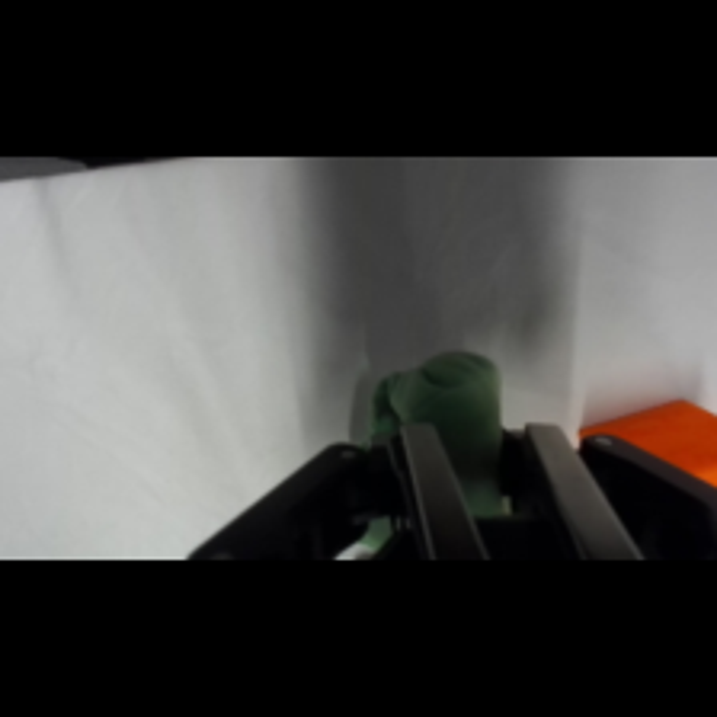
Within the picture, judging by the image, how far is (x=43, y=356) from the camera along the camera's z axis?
20.6 centimetres

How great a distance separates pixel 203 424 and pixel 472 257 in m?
0.166

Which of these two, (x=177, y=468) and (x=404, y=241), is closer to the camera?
(x=404, y=241)

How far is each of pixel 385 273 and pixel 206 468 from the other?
14.8 centimetres

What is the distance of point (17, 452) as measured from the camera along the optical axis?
0.732ft

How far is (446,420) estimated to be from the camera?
127 millimetres

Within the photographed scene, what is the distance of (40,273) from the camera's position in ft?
0.635

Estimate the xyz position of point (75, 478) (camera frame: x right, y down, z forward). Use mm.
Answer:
(-167, 68, 226)

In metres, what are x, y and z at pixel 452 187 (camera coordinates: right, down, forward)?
(0.042, -0.080, 0.176)

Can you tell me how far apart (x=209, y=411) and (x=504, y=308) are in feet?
0.536

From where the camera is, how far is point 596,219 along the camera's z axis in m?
0.178

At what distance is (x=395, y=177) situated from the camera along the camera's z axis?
0.577ft

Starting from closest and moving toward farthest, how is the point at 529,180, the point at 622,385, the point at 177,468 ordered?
the point at 529,180
the point at 622,385
the point at 177,468

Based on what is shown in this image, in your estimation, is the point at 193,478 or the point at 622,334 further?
the point at 193,478

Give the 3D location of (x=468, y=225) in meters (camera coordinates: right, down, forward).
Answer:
(0.051, -0.064, 0.181)

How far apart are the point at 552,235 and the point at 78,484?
29.1 centimetres

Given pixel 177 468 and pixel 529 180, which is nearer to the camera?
pixel 529 180

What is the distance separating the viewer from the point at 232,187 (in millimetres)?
179

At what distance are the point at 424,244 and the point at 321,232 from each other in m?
0.049

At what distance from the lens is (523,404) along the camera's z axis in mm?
204

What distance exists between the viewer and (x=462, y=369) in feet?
0.449

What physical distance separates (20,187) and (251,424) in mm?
157

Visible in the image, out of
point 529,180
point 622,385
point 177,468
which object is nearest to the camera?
point 529,180
